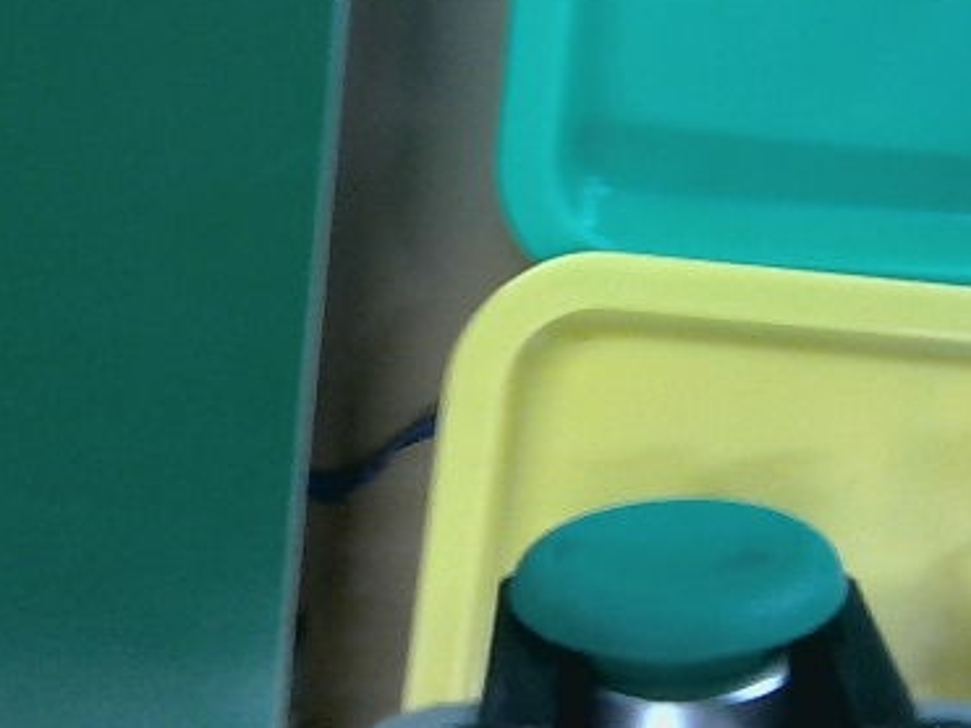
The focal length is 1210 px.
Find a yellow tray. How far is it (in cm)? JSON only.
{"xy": [917, 420], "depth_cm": 34.2}
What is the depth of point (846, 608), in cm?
14.4
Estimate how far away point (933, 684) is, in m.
0.358
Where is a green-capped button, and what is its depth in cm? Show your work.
Pixel: (673, 593)
Edge pixels: (511, 599), (841, 599)
Size in the image = 841 - 511 = 330 px
True size ≈ 3.8 cm
Depth = focal length × true size / size in the image = 1210 × 3.8 / 330 = 13.9 cm
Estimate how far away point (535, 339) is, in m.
0.302
